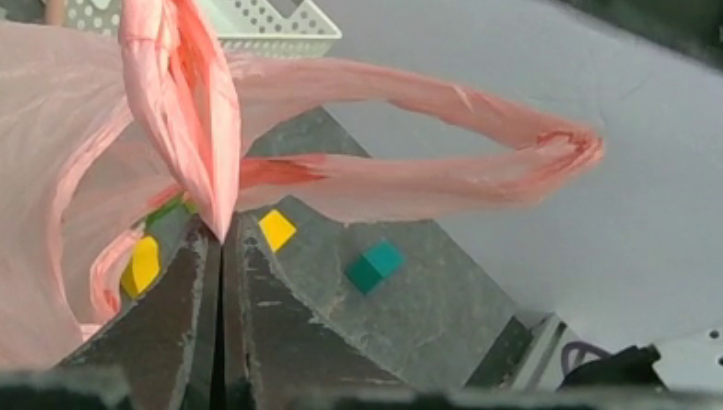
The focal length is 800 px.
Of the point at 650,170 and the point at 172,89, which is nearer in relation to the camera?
the point at 172,89

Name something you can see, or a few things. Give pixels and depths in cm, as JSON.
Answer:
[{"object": "bag handle", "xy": [186, 103], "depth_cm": 13.3}]

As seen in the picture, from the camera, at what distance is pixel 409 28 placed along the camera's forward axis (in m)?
0.876

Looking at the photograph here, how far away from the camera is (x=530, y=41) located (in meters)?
0.834

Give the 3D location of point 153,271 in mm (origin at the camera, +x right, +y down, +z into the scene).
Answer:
(-135, 43, 506)

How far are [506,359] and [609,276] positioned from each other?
158mm

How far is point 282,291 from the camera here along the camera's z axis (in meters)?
0.104

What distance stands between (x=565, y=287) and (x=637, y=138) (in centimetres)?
17.3

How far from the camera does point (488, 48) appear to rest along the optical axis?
85.1cm

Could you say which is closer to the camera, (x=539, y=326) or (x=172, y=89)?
(x=172, y=89)

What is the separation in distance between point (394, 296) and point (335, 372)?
639 mm

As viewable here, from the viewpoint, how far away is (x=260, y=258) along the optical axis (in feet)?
0.389

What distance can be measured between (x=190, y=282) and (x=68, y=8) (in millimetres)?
608

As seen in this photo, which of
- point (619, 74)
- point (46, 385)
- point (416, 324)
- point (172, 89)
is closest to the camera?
point (46, 385)

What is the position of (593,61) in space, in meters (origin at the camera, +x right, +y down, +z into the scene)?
(0.223, -0.143, 0.818)

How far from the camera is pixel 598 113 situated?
0.829 meters

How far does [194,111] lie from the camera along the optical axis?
13.4cm

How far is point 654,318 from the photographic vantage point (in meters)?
0.862
